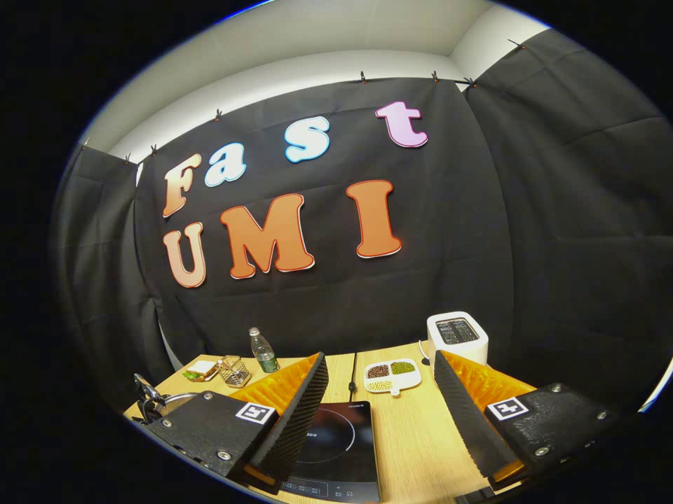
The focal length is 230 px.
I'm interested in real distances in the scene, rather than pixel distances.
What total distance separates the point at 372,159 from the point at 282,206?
407 mm

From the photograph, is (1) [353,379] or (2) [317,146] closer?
(1) [353,379]

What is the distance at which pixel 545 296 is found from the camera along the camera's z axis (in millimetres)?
559

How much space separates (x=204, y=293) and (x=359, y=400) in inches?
31.88

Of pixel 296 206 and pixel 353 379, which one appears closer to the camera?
pixel 353 379

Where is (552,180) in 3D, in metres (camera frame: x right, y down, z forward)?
(0.771, -0.318, 0.495)

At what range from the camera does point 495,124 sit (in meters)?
0.69

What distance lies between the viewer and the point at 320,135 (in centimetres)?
83.4

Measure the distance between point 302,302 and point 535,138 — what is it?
3.995 feet

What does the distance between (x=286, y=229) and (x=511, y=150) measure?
102.3 centimetres

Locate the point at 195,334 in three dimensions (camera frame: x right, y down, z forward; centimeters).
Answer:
(-74.9, 45.5, 90.8)

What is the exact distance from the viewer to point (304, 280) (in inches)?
32.93

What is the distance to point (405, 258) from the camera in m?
0.80

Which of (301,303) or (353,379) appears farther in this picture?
(301,303)

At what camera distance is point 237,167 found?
0.86 meters

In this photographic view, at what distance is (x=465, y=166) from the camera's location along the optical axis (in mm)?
767

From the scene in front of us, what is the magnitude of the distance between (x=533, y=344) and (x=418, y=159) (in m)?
1.01

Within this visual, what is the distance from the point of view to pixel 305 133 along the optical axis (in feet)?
2.76

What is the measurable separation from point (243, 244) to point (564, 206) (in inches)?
48.63

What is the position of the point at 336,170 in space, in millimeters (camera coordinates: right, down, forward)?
(-11, -358, 822)

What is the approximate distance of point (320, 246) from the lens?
829mm
